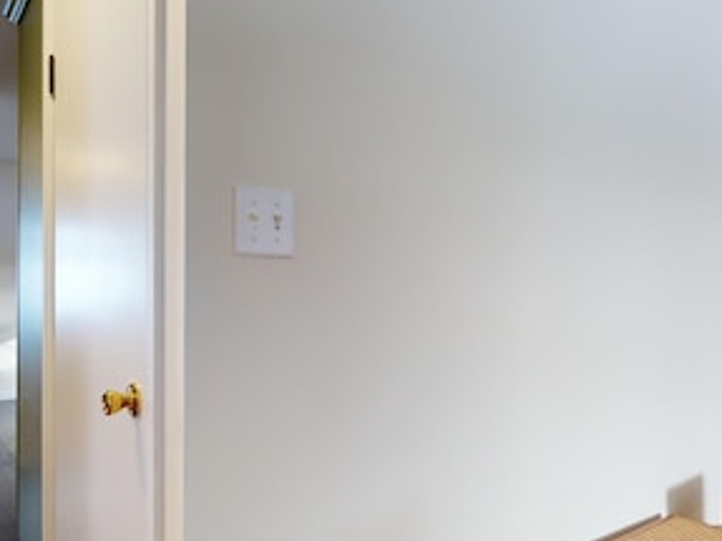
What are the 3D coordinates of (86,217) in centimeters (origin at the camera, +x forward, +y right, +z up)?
(133, -66, 12)

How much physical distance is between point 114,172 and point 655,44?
1533 millimetres

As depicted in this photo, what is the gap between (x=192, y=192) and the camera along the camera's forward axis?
0.90 metres

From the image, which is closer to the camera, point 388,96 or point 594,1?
point 388,96

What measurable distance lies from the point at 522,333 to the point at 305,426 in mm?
617

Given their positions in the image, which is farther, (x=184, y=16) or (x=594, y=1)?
(x=594, y=1)

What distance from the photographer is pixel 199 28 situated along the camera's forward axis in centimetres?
91

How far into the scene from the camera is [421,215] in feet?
3.99

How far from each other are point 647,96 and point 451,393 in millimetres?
1078

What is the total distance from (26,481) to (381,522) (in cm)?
154

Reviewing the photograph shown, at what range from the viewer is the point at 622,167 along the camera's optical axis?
5.59ft

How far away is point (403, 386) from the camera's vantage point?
1.18 meters

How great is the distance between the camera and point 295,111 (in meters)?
1.02

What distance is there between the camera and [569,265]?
5.09 feet

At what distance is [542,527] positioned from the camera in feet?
4.83

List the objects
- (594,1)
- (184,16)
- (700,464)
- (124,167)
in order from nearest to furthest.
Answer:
(184,16), (124,167), (594,1), (700,464)

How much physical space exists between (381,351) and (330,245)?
0.75ft

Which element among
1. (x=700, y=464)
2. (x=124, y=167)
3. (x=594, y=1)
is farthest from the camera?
(x=700, y=464)

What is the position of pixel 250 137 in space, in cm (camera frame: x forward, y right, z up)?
(96, -19, 22)

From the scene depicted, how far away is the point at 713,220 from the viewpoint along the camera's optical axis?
2.09 m

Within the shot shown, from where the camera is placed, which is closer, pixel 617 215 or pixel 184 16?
pixel 184 16

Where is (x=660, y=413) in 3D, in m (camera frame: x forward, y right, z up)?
(1.85, 0.83, -0.41)

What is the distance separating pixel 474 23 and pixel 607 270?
741 millimetres
